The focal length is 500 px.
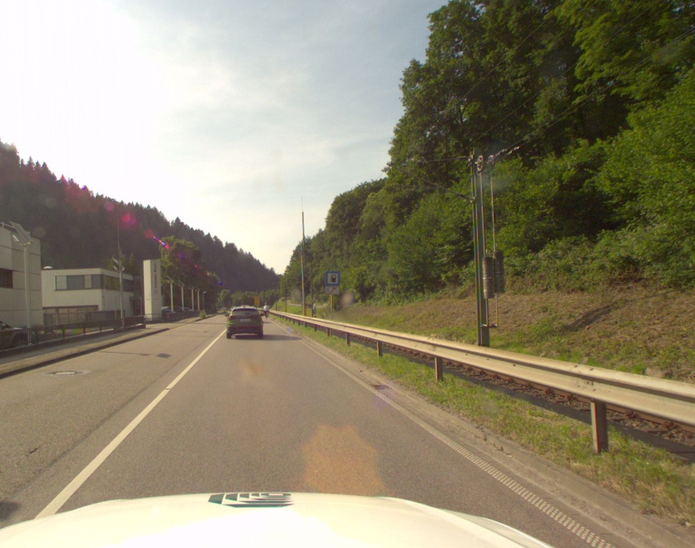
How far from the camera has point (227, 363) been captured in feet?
42.1

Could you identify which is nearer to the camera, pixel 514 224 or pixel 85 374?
pixel 85 374

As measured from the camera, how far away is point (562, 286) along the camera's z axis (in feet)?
85.0

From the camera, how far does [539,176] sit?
29078 mm

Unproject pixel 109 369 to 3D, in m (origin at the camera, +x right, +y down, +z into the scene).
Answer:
(-5.95, 2.33, 11.53)

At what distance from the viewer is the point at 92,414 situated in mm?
6415

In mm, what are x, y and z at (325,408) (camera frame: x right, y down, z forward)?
(-391, 1946, 7372)

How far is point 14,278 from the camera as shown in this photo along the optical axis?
30.1 m

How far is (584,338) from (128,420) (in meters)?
15.7

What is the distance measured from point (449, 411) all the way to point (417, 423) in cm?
74

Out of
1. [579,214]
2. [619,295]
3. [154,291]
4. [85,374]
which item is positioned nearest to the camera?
[85,374]

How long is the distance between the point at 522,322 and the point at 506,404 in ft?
58.3

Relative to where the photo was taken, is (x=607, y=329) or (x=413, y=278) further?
(x=413, y=278)

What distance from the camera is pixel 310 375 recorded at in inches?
430

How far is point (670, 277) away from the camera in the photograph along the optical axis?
62.5 ft

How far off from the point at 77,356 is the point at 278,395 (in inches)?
383

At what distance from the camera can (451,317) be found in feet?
103

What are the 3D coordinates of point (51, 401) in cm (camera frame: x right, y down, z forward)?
(-482, 204, 732)

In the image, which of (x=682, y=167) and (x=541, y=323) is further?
(x=541, y=323)

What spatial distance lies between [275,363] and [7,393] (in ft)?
21.7

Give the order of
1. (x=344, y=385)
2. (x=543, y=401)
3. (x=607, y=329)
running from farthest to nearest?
(x=607, y=329), (x=344, y=385), (x=543, y=401)

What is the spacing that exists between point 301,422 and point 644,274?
61.8 feet

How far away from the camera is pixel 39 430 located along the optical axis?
5.45m
